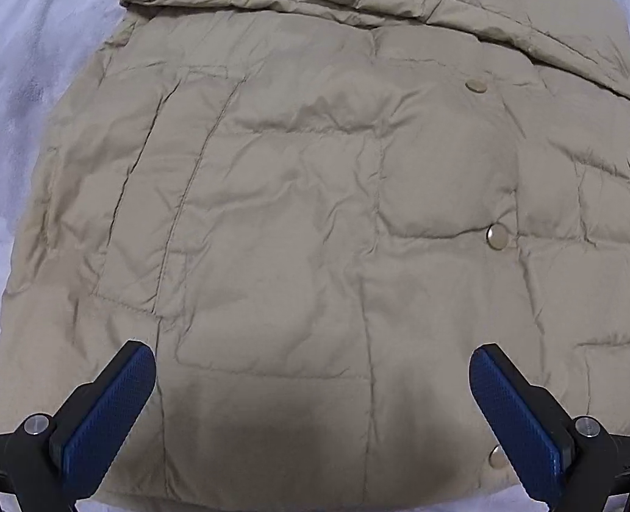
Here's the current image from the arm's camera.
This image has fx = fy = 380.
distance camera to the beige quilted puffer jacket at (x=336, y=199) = 18.0 cm.
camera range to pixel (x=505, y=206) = 18.2 cm.
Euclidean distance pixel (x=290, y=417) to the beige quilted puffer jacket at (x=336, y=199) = 10.3 cm.
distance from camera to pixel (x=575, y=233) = 18.4 cm.
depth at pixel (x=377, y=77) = 20.4 cm.
